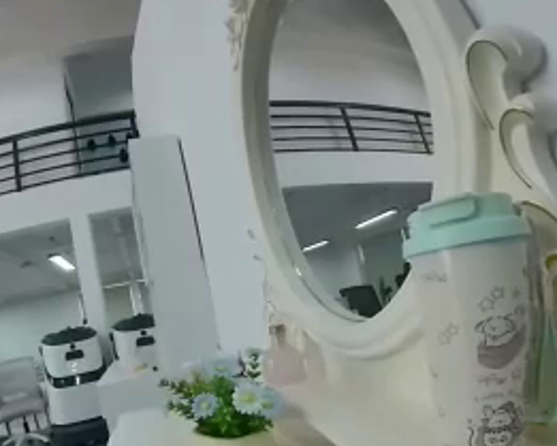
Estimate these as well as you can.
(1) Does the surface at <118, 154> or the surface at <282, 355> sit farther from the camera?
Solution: surface at <118, 154>
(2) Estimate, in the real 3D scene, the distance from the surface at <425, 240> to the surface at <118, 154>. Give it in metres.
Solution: 4.16
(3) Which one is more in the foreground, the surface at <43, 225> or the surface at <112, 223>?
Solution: surface at <43, 225>
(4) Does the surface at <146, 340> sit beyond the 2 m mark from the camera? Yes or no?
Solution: yes
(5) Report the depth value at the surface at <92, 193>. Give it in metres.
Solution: 3.37
